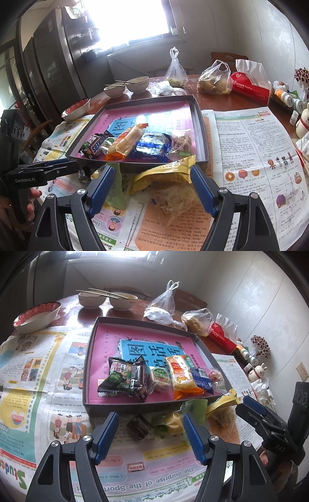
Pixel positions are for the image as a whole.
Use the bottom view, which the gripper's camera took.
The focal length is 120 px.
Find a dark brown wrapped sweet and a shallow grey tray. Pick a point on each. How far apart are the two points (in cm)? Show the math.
Dark brown wrapped sweet: pixel (139, 427), depth ≈ 13.9 cm
Shallow grey tray: pixel (88, 358), depth ≈ 16.9 cm
Difference across the image ≈ 12.6 cm
Depth difference = 16.9 − 13.9 = 3.0 cm
Distance = √(difference across the image² + depth difference²) = √(12.6² + 3.0²) = 13.0 cm
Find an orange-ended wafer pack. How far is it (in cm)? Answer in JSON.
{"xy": [181, 374], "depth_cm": 19.1}
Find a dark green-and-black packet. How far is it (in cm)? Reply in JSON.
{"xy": [119, 378], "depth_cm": 16.2}
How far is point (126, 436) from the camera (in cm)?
14.7
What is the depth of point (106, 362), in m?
0.198
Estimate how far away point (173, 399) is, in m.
0.184
